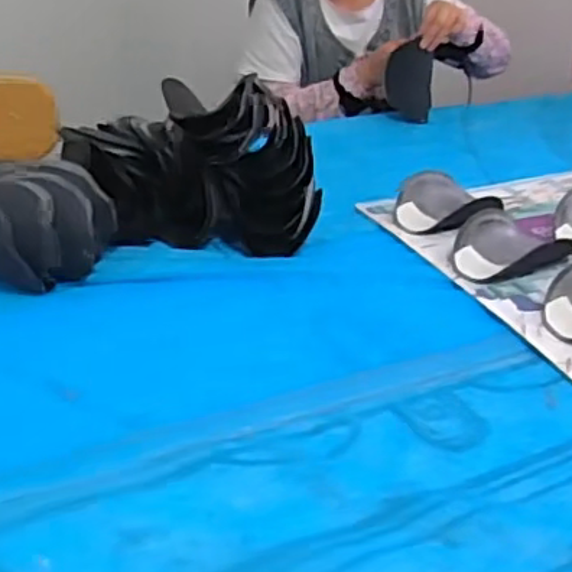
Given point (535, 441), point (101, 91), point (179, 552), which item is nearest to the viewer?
point (179, 552)

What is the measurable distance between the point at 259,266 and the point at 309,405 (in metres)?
0.275

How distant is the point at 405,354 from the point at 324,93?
0.947 m

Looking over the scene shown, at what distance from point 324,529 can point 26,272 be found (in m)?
0.447

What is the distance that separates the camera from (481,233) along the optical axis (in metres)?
0.966

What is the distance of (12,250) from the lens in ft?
2.741

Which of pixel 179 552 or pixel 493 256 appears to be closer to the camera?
pixel 179 552

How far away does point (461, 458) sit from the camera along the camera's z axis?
64.2 centimetres

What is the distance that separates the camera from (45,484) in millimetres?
618

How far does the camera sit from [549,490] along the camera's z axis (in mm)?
609

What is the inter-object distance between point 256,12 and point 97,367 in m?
1.133

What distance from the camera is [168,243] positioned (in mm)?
1017

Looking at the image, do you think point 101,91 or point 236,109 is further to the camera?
point 101,91

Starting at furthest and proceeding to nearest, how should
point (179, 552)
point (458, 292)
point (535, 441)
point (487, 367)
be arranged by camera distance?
point (458, 292) > point (487, 367) > point (535, 441) > point (179, 552)

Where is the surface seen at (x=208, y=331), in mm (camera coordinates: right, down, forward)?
(-75, 44, 807)

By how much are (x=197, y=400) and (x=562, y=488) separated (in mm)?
306

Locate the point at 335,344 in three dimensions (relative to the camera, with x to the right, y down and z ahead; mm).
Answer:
(48, 56, 791)

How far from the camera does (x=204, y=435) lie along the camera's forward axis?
673 mm

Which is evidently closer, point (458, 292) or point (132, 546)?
point (132, 546)

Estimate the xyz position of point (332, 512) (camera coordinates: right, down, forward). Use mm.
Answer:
(33, 160, 584)

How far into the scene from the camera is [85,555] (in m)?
0.559

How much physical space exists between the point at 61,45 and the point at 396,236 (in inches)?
74.56

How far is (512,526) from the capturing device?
0.578 m
